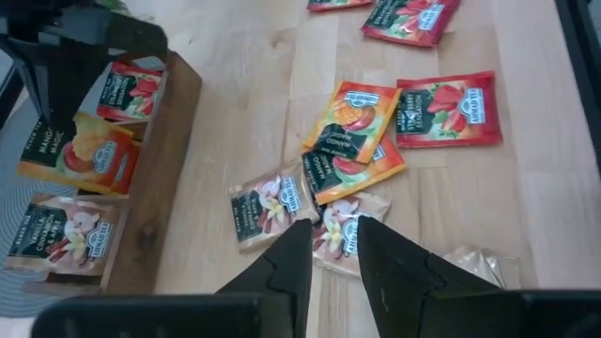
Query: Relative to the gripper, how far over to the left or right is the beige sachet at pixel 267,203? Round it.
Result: Left 4 centimetres.
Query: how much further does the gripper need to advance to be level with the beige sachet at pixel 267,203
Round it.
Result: Around 14 centimetres.
